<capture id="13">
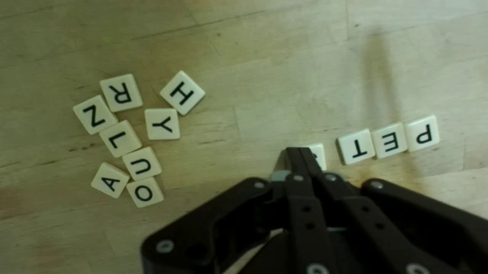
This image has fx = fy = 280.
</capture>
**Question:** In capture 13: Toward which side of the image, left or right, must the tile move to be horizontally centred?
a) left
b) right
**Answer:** b

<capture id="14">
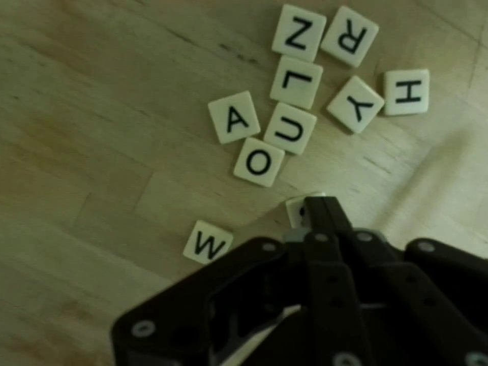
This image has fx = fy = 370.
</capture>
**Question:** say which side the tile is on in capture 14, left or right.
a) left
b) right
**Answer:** b

